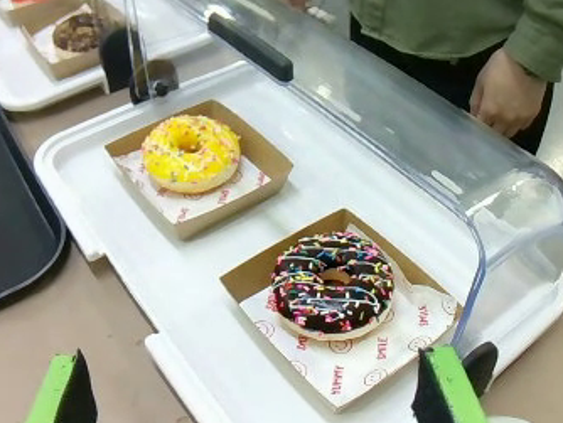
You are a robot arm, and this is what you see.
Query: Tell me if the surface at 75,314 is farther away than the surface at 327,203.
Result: No.
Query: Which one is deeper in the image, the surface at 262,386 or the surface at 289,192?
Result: The surface at 289,192.
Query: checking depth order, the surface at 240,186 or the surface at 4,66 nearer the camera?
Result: The surface at 240,186.
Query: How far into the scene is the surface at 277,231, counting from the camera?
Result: About 53.7 centimetres.
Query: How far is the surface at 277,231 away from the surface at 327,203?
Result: About 5.7 centimetres.
